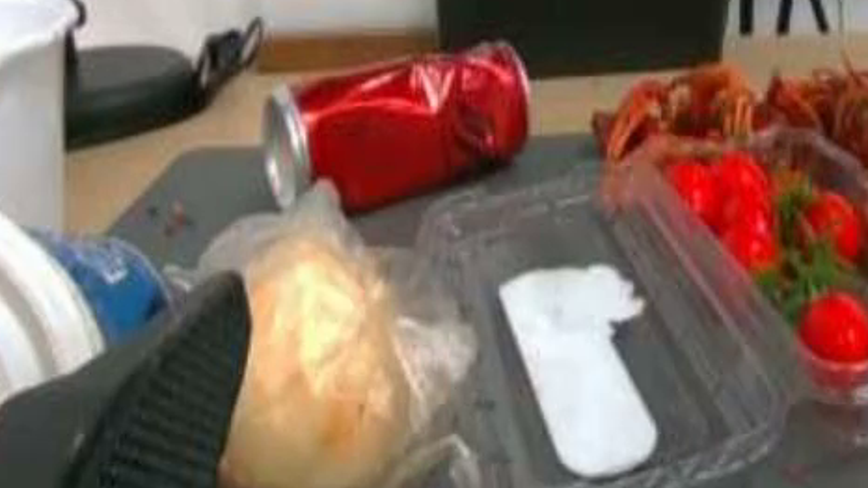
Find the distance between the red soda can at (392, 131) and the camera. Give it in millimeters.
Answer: Its depth is about 485 millimeters.
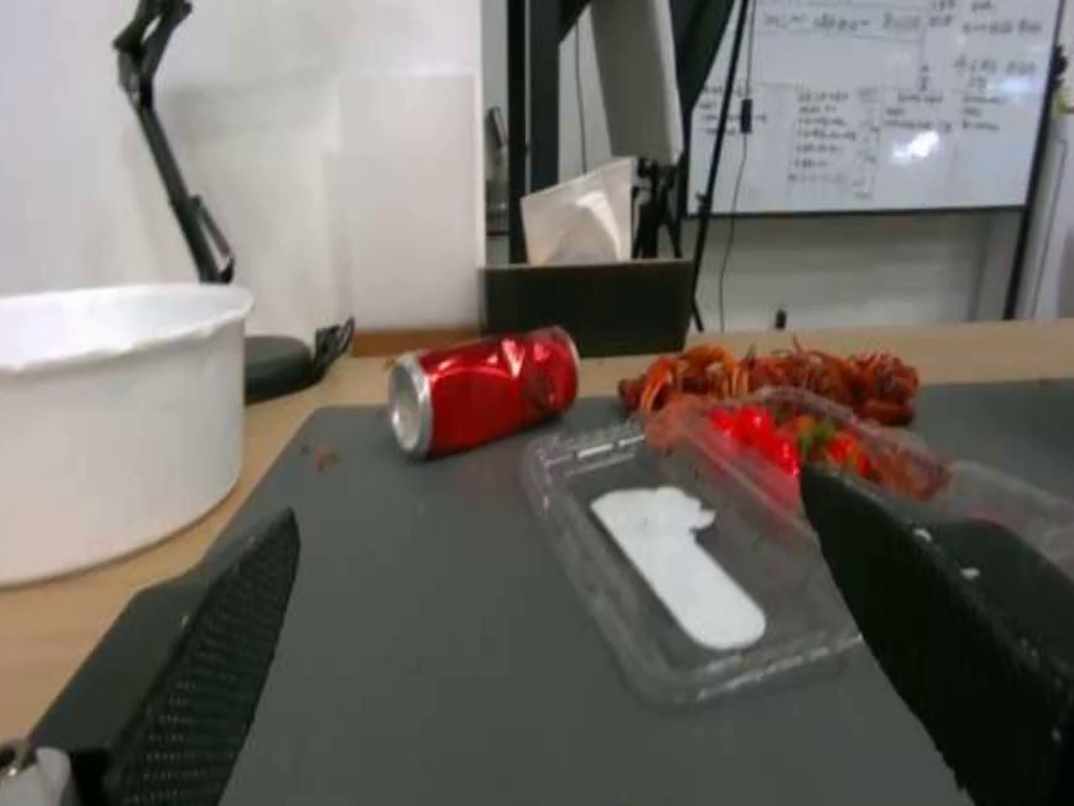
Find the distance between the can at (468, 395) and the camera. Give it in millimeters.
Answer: Its depth is about 427 millimeters.
